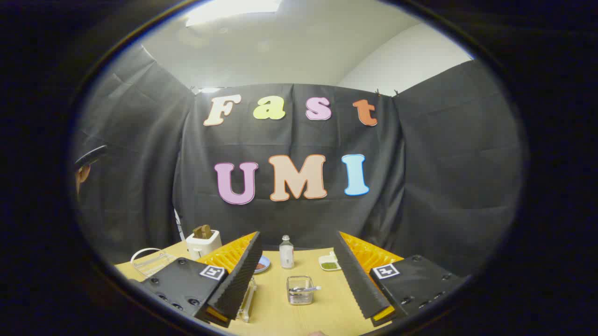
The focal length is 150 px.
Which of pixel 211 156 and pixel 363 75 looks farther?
pixel 363 75

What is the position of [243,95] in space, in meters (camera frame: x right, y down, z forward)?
(-0.470, -0.727, 1.021)

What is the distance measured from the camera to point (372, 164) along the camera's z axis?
991 mm

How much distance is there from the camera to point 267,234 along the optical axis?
872 mm

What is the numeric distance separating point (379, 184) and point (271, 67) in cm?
234.5

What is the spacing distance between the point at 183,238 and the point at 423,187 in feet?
5.828

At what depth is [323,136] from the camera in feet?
3.292

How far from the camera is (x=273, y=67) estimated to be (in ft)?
5.782

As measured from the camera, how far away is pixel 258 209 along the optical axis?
35.17 inches

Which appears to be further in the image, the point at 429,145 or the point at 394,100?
the point at 394,100

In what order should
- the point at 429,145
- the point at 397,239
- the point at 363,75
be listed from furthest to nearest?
the point at 363,75 → the point at 397,239 → the point at 429,145

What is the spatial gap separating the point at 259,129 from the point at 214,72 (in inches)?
74.08

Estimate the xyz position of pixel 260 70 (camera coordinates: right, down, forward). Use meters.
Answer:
(-0.636, -1.848, 1.786)

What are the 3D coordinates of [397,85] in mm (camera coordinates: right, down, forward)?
(930, -990, 1018)

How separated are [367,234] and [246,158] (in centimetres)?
100.2

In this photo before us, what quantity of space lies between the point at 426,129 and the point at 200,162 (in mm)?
1612

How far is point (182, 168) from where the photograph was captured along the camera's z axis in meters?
0.873

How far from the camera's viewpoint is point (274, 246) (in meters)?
0.860

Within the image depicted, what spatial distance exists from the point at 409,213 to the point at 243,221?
1136mm

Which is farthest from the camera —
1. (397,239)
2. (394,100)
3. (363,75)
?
(363,75)

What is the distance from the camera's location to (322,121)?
102.0cm

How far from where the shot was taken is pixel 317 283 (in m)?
0.444

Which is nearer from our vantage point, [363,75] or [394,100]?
[394,100]
